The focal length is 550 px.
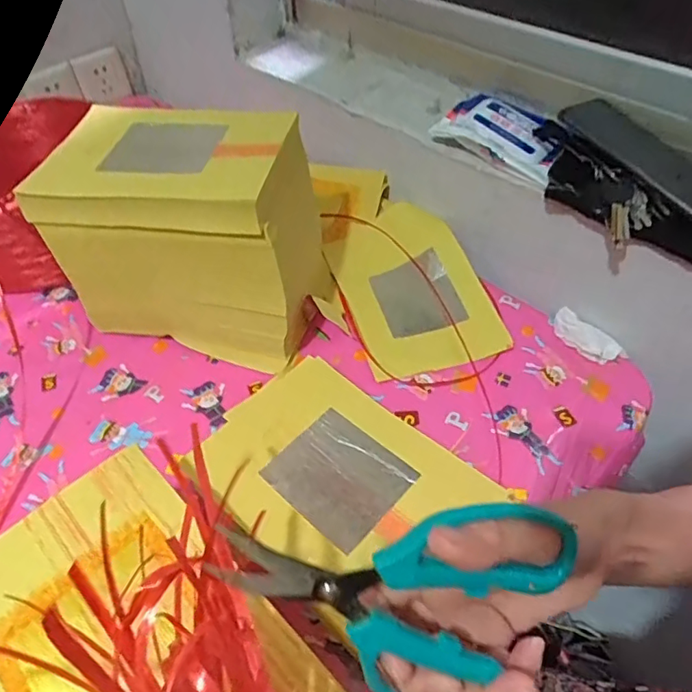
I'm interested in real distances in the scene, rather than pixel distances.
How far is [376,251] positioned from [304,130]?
0.234 m

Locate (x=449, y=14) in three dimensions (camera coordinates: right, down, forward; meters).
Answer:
(0.126, -0.401, 0.661)

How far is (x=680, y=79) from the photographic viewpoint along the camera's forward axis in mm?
510

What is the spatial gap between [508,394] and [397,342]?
0.132 m

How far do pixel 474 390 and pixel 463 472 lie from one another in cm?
12.2

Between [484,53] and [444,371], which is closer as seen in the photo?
[444,371]

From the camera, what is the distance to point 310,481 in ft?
1.508

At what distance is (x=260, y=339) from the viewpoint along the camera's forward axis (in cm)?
56.8

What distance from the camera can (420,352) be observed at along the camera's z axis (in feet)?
1.997

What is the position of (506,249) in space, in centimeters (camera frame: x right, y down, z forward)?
(17.9, -10.8, 61.0)

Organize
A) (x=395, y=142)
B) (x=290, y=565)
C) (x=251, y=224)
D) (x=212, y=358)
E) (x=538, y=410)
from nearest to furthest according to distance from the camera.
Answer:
(x=290, y=565) < (x=251, y=224) < (x=538, y=410) < (x=212, y=358) < (x=395, y=142)

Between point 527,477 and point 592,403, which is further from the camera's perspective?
point 592,403

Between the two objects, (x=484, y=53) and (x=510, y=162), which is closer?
(x=510, y=162)

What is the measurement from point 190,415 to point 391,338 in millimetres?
229

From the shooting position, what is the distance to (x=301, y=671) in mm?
315

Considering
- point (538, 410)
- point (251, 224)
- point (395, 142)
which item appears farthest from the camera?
point (395, 142)

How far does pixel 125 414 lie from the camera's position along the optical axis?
55.7cm

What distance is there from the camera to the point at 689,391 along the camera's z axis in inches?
21.41

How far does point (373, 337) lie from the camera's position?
2.034 ft

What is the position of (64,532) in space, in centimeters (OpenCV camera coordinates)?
(-19.0, 12.6, 37.0)

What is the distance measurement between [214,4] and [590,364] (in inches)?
28.17

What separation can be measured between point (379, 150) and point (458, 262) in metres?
0.186

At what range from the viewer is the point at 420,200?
0.670 meters
